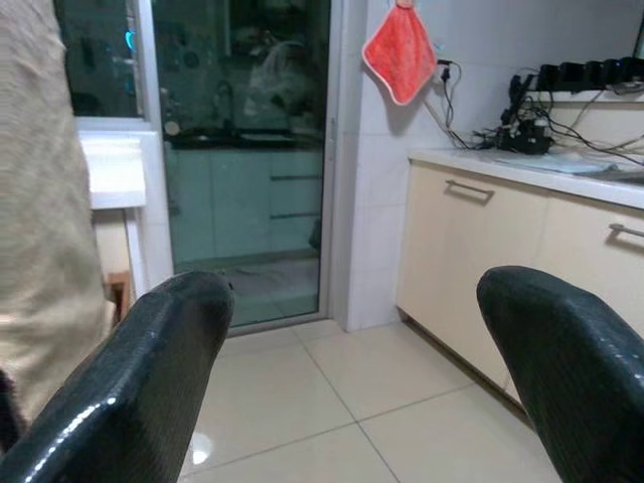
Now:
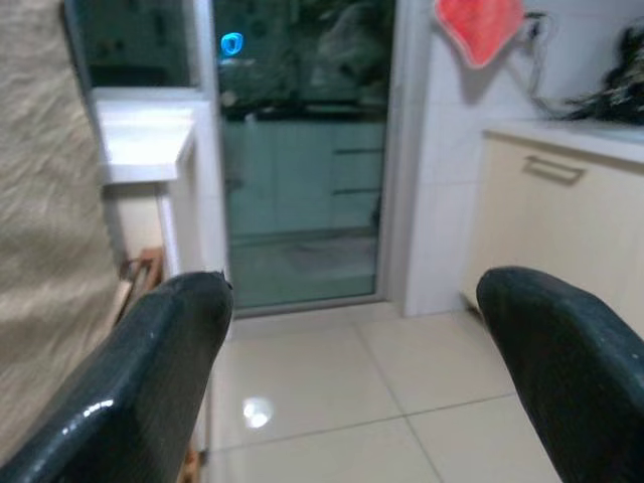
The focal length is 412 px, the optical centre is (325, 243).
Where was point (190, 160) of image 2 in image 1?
hidden
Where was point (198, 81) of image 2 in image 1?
[145, 111]
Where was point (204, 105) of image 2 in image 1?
[151, 134]
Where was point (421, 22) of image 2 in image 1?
[350, 64]
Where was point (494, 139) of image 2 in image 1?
[418, 166]
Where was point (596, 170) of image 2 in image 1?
[502, 192]
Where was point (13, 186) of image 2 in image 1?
[58, 210]
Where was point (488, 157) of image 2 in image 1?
[414, 182]
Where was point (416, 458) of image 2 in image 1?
[370, 460]
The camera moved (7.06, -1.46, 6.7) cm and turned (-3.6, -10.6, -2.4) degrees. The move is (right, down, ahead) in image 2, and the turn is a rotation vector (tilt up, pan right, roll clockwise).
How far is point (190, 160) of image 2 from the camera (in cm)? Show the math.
Match in image 1: hidden, so can't triangulate
Estimated depth ≈ 105.1 cm
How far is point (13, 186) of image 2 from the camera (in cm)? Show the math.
Match in image 1: (58, 210)
Lens distortion: small
Corrected for the turn = (58, 210) rotated by (3.6, 10.6, 2.4) degrees = (156, 179)
Shift in x = 156 - 13 = 143 px
Pixels from centre = 156 - 325 = -169 px
Depth = (focal length × move right - pixels from centre × move ahead) / shift = (412 × 7.06 - (-169) × 6.7) / 143 = (2908.72 - (-1132.3)) / 143 = 4041.02 / 143 = 28.3 cm
